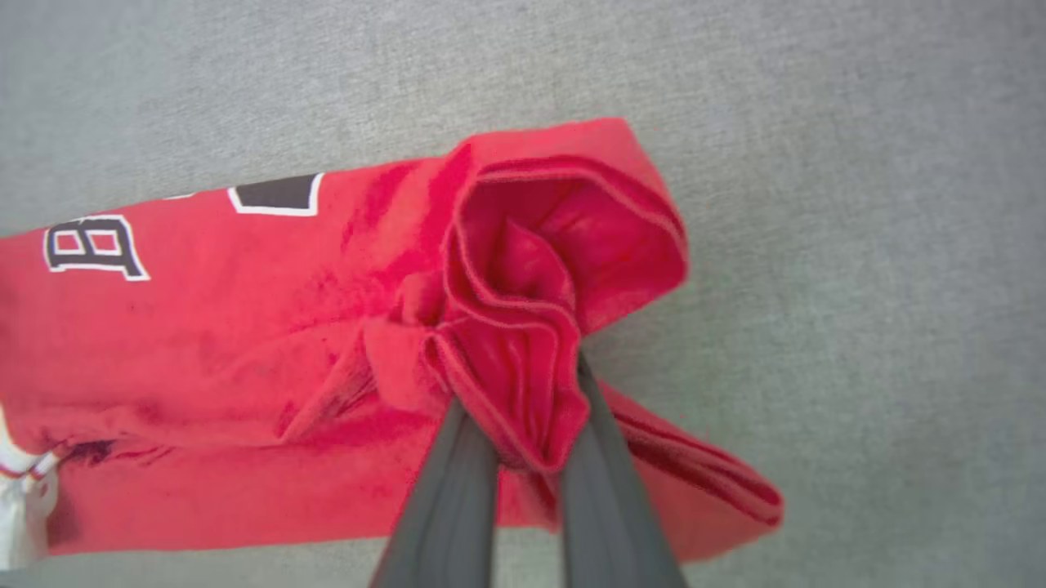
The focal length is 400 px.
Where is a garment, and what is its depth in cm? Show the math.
Location: (246, 326)
Endpoints: (325, 173), (367, 536)
Size in the image = √((367 − 325)² + (536 − 173)²) = 365 px
Physical size ≈ 13.6 cm
Distance from the camera = focal length × physical size / size in the image = 400 × 13.6 / 365 = 14.9 cm
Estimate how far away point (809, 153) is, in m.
0.122
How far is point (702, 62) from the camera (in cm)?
12.9
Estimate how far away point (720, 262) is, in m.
0.125
